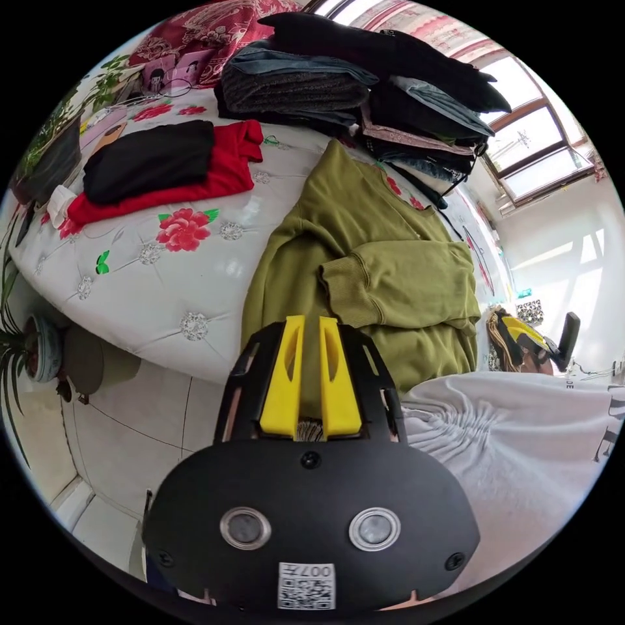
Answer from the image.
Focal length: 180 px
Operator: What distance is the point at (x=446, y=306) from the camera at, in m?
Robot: Roughly 0.357 m from the viewpoint.
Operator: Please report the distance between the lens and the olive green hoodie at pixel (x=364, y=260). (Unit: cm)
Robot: I'd say 27.4 cm.
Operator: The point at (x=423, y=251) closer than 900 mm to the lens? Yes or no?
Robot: Yes
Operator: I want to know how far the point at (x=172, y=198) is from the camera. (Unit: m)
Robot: About 0.184 m from the camera.
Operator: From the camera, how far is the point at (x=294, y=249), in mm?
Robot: It's 251 mm away.
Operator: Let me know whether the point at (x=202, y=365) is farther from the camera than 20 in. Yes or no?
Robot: No
